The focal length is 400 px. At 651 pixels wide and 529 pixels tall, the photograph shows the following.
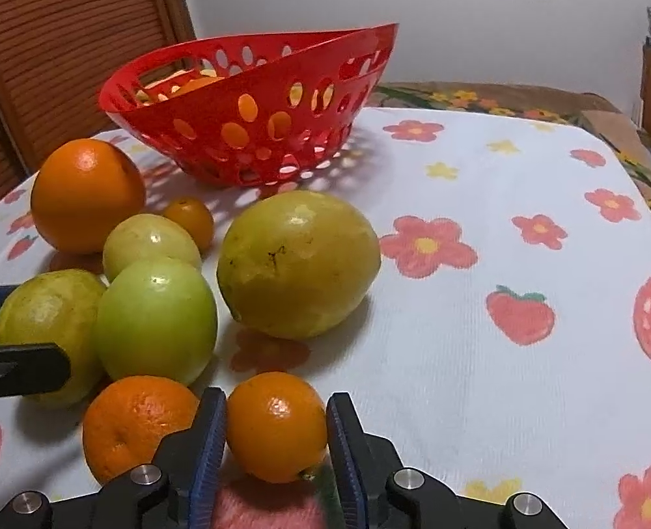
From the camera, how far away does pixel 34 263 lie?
262 mm

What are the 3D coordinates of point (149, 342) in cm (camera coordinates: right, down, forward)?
(-6.3, 2.8, 13.2)

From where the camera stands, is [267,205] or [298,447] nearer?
[298,447]

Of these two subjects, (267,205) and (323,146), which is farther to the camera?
(323,146)

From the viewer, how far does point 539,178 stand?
0.27 meters

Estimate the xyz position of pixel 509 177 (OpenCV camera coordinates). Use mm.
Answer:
(137, -66, 270)

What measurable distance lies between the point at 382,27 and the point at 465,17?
1.98 m

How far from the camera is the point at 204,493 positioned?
75mm

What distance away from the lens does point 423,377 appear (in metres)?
0.15

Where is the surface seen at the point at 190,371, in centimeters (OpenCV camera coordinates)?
(-5.2, 4.2, 14.6)

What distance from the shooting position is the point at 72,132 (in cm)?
86.8

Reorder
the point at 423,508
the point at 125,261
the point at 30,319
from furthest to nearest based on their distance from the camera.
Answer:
the point at 125,261
the point at 30,319
the point at 423,508

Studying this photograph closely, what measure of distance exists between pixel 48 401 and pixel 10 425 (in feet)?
0.16

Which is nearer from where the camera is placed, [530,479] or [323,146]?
[530,479]

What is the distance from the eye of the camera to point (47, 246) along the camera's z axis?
279mm

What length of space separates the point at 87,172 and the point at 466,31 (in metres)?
2.12

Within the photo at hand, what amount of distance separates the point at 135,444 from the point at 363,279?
103 mm

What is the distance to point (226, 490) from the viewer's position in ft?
0.41

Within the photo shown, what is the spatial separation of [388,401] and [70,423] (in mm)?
144

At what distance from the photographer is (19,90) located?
0.68 m

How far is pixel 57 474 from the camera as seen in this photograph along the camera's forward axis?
0.13 m

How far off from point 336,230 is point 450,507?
0.11 metres

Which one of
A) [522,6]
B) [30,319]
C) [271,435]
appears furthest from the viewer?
[522,6]
